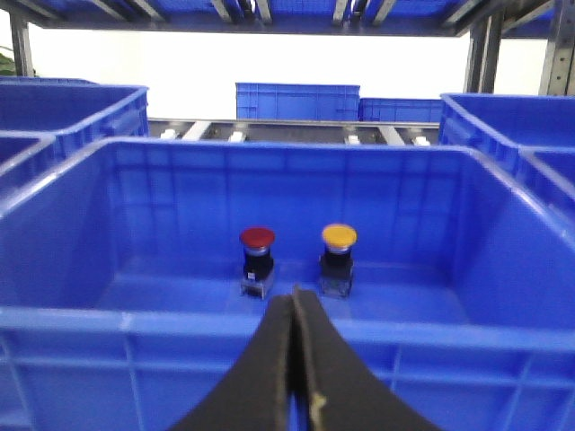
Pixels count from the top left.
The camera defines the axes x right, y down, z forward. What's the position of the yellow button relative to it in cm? 5.9, 3.3, 48.5
